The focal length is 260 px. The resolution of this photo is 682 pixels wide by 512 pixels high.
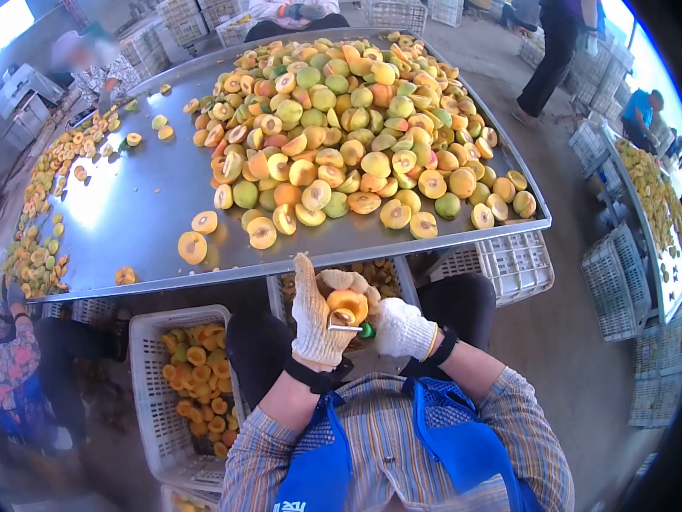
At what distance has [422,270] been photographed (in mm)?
922

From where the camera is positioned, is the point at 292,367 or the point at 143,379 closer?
the point at 292,367

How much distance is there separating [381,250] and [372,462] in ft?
1.170

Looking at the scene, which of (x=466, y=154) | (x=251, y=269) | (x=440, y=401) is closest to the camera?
(x=440, y=401)

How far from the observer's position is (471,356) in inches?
13.18

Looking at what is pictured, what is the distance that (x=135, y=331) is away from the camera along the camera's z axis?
0.580 meters

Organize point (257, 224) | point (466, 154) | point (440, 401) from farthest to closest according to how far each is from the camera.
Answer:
point (466, 154)
point (257, 224)
point (440, 401)

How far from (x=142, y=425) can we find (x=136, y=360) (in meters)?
0.207

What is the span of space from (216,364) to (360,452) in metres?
0.622

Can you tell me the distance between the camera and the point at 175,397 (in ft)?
2.221

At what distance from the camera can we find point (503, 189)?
55.5 cm

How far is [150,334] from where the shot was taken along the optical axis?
0.649 metres

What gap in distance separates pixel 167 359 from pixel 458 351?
34.53 inches

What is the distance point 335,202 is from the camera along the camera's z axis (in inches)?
21.12

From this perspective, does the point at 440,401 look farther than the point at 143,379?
No

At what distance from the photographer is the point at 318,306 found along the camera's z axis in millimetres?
318

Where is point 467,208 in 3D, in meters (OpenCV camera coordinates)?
(0.315, -0.115, 0.588)

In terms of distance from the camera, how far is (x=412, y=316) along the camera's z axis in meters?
0.372

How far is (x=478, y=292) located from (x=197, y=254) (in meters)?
0.579

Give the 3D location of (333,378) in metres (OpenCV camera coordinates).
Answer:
(-0.007, 0.167, 0.332)

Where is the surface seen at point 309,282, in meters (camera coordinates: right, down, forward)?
(-0.040, 0.034, 0.333)

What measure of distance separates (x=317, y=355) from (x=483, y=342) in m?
0.343
